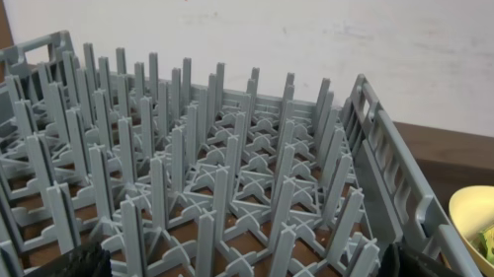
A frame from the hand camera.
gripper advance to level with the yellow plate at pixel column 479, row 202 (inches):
10
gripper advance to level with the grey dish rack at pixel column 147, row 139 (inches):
11
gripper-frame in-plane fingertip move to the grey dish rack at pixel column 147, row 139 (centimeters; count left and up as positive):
11, -9
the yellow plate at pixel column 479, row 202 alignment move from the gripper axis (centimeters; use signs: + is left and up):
-29, -16
